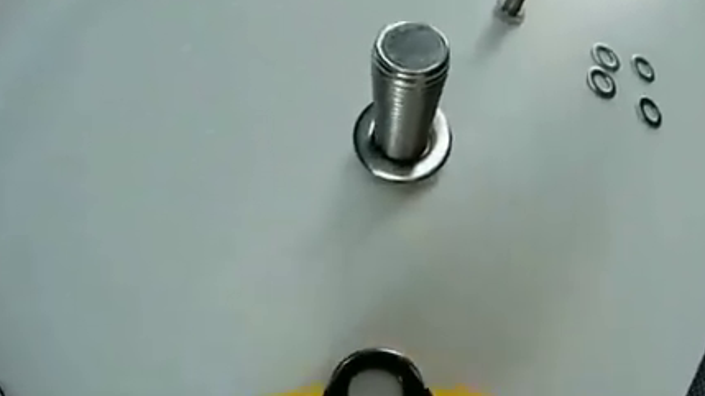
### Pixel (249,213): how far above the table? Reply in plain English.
Its height is 0 mm.

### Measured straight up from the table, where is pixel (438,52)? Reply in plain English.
It's 70 mm up.

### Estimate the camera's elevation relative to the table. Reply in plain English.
It's 138 mm up.

